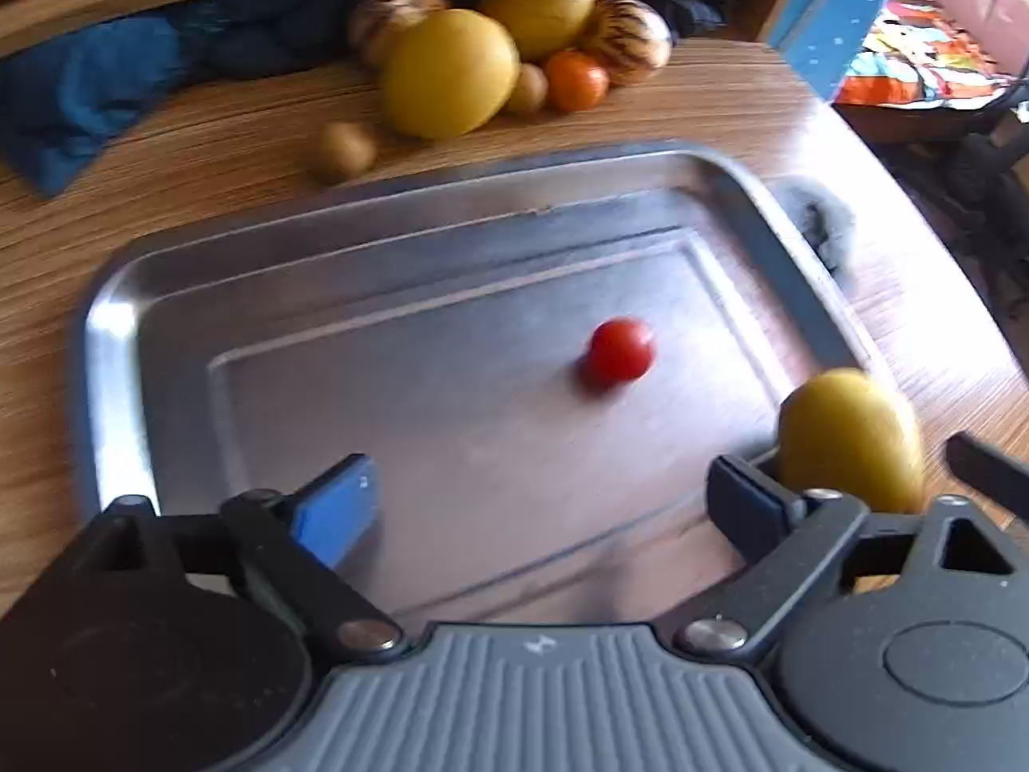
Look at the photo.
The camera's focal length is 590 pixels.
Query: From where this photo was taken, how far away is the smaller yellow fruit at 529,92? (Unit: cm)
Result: 26.8 centimeters, roughly.
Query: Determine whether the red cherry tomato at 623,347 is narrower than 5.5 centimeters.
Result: yes
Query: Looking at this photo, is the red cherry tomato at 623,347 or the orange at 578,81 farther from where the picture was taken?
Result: Looks like the orange.
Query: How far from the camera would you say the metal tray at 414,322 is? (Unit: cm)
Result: 21.1 centimeters from the camera.
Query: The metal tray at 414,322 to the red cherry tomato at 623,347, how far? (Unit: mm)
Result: ~75 millimeters
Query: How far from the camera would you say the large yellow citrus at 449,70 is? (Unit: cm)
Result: Depth: 23.0 centimeters.
